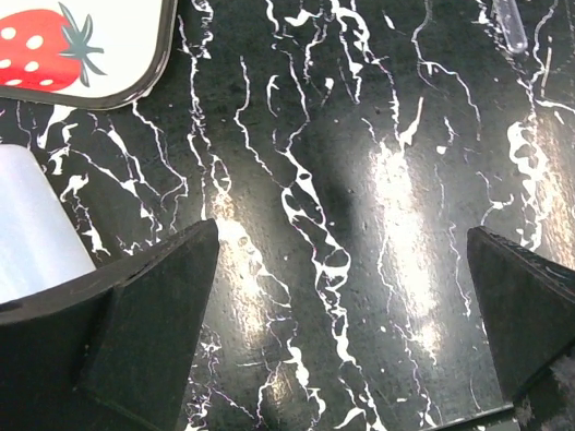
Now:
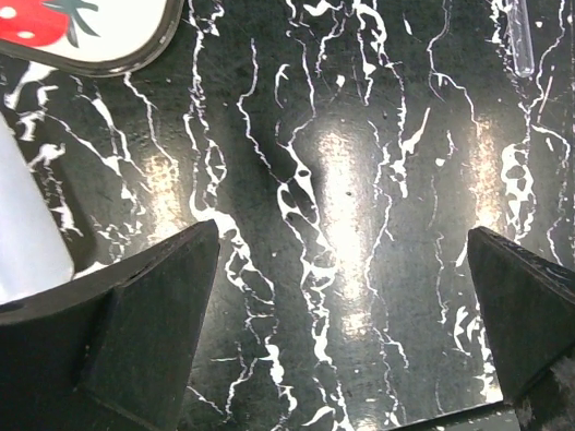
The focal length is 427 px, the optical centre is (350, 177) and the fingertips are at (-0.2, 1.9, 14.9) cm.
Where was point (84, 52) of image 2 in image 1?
[93, 90]
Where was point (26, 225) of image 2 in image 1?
[53, 244]
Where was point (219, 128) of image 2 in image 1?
[220, 143]
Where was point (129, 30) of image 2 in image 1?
[129, 62]
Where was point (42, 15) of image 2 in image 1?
[59, 64]
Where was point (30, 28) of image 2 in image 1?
[49, 77]
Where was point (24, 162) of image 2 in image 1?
[54, 193]
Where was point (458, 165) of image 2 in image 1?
[461, 150]
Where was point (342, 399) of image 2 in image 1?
[371, 400]
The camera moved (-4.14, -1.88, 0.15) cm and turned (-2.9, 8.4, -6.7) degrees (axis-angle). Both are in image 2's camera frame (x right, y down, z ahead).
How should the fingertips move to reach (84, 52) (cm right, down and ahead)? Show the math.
In image 1: (93, 90)
Lens distortion: small
With the camera's turn undone = (93, 90) rotated by (2.9, -8.4, 6.7) degrees = (10, 19)
Shift in x = 10 − 84 = -74 px
Pixels from centre = 10 − 350 = -340 px
Depth = (focal length × move right − pixels from centre × move ahead) ÷ shift = (427 × (-4.14) − (-340) × 0.15) ÷ (-74) = (-1767.78 − (-51)) ÷ (-74) = -1716.78 ÷ (-74) = 23.2 cm
Right of the camera ≈ -14.7 cm
Down from the camera ≈ -6.9 cm
From the fingertips = (right, down, depth) − fingertips = (-14.7, -6.9, 23.2) − (-0.2, 1.9, 14.9) = (-14.5, -8.8, 8.3) cm
Between the fingers? no
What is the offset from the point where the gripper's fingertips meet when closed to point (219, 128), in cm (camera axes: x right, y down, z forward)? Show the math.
In image 1: (220, 143)
Lens distortion: small
With the camera's turn undone = (220, 143) rotated by (2.9, -8.4, 6.7) degrees = (154, 99)
Shift in x = 154 − 219 = -65 px
Pixels from centre = 154 − 350 = -196 px
Depth = (focal length × move right − pixels from centre × move ahead) ÷ shift = (427 × (-4.14) − (-196) × 0.15) ÷ (-65) = (-1767.78 − (-29.4)) ÷ (-65) = -1738.38 ÷ (-65) = 26.7 cm
Right of the camera = (x − centre x) × depth ÷ focal length = (219 − 350) × 26.7 ÷ 427 = -8.2 cm
Down from the camera = (y − centre y) × depth ÷ focal length = (128 − 177) × 26.7 ÷ 427 = -3.1 cm
From the fingertips = (right, down, depth) − fingertips = (-8.2, -3.1, 26.7) − (-0.2, 1.9, 14.9) = (-8.0, -5.0, 11.8) cm
Between the fingers? no
